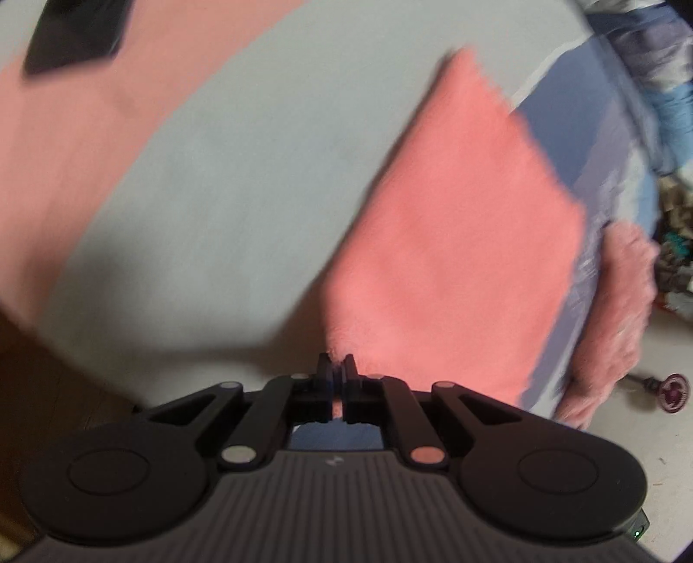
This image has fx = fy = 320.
Depth of the point at x=510, y=428 from the viewer? Roughly is fine.

6 cm

Depth estimate for the point at x=335, y=551, please. Roughly is fine.

4 cm

Please tell me the depth of the point at x=237, y=527 as seen from the camera. Roughly is fine.

4 cm

Who's closer to the camera, the point at x=259, y=421 or the point at x=429, y=512?

the point at x=429, y=512

Can you see whether the point at x=357, y=523 or the point at x=169, y=431 is farther from the camera?

the point at x=169, y=431

